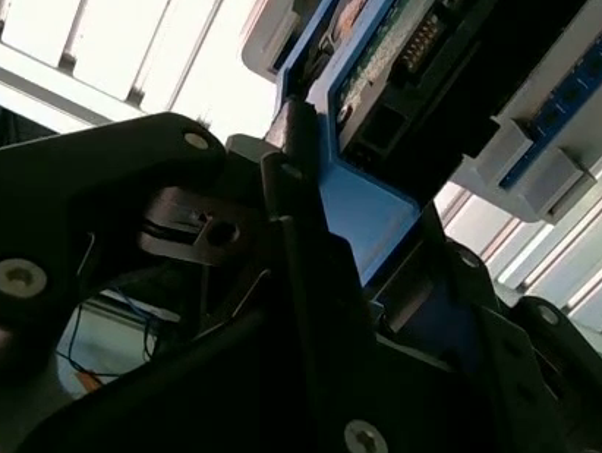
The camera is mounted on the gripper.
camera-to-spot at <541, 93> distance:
12.1in
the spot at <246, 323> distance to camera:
3.4in
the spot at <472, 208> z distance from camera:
14.1in
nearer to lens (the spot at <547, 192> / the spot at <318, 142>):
the spot at <318, 142>
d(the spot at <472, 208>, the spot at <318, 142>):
9.4in
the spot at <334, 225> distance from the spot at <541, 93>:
8.7in
